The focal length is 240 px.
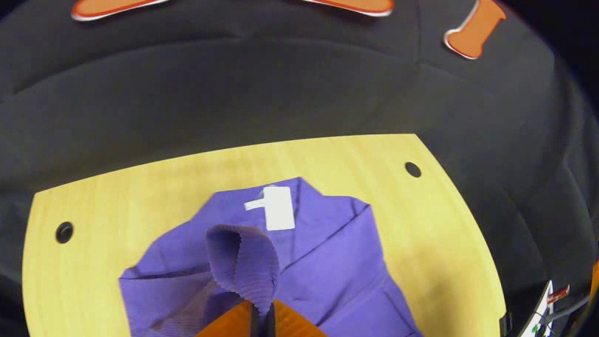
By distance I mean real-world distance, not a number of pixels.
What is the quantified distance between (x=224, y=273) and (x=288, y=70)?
1.083 ft

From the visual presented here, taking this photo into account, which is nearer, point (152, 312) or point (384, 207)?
point (152, 312)

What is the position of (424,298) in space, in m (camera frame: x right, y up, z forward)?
(0.266, -0.270, 0.357)

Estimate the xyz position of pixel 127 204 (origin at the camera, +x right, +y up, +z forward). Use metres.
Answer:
(-0.352, -0.071, 0.389)

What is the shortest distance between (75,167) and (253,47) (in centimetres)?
44.8

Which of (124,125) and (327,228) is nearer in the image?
(124,125)

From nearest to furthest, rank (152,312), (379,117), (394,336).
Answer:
(152,312)
(394,336)
(379,117)

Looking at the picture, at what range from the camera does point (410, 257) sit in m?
0.42

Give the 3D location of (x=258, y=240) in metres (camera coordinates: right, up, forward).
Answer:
(-0.026, -0.053, 0.146)

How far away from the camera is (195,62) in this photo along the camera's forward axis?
10.39 inches

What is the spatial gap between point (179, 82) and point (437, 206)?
0.63 meters

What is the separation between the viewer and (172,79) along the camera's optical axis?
27.3 centimetres

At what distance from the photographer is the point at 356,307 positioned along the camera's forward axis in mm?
316

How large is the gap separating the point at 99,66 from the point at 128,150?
23.6 centimetres

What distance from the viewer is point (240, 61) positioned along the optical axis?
0.29 m

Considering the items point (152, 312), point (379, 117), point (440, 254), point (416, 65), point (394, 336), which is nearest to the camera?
point (152, 312)

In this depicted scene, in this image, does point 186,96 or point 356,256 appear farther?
point 356,256

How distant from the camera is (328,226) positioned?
0.43 m

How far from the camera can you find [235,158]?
0.52 metres

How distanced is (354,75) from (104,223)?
0.57 m

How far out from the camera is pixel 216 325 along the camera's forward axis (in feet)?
0.29

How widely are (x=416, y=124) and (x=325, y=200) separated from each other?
0.41 m

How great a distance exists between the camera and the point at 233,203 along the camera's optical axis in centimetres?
42.9
